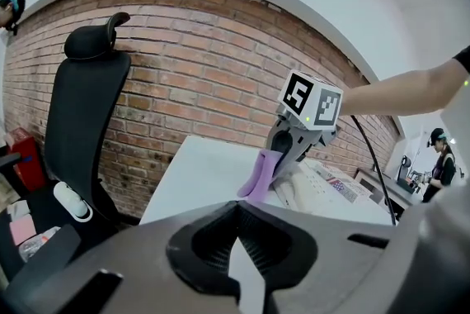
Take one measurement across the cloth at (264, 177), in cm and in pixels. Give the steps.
Real span ≈ 4.3 cm
Edge pixels: (252, 171), (272, 181)
Apparent span = √((272 - 252)² + (181 - 171)²) = 22 px
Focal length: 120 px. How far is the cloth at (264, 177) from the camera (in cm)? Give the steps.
Depth = focal length × real span / apparent span = 120 × 4.3 / 22 = 23.5 cm
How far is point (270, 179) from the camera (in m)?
0.23
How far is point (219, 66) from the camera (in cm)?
47.1
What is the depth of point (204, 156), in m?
0.39
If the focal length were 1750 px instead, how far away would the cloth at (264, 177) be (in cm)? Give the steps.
Depth = focal length × real span / apparent span = 1750 × 4.3 / 22 = 342.0 cm
